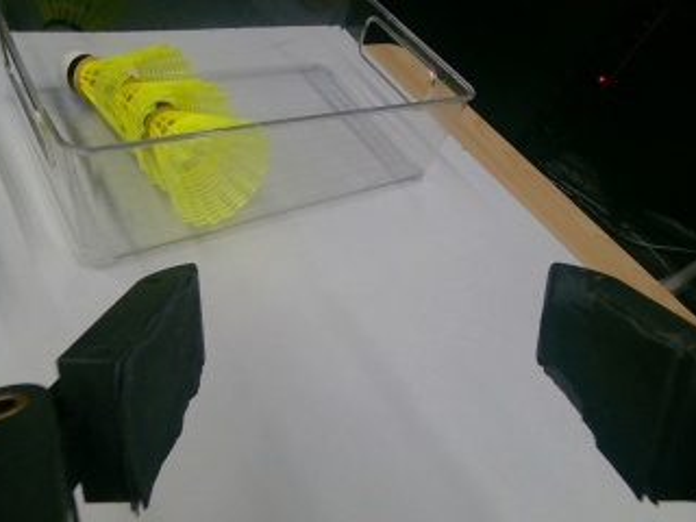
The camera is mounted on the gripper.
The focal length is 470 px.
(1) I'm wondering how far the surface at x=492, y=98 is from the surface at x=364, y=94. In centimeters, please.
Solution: 133.6
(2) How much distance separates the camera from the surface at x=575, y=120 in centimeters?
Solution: 187.1
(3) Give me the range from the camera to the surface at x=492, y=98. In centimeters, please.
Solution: 161.2
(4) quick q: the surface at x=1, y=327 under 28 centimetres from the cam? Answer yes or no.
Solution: Yes
